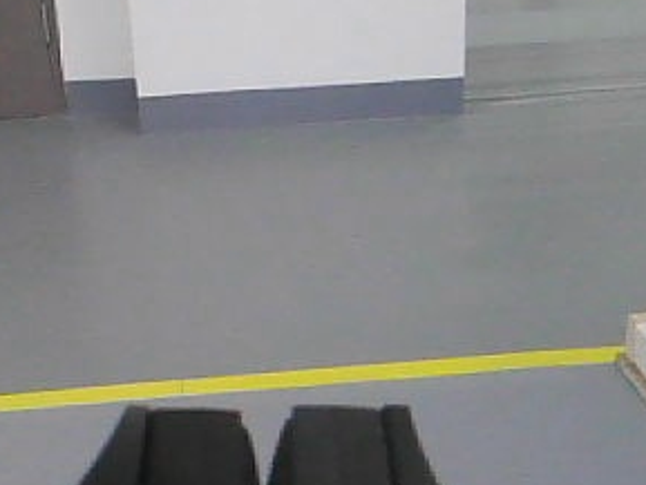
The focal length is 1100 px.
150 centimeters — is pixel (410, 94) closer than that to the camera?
No
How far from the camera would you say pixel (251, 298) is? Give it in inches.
85.4 inches
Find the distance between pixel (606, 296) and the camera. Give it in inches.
84.3 inches
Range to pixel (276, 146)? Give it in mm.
2993 millimeters
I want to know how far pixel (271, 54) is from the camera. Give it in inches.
122.2 inches
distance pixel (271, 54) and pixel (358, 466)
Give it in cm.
304.7 centimeters
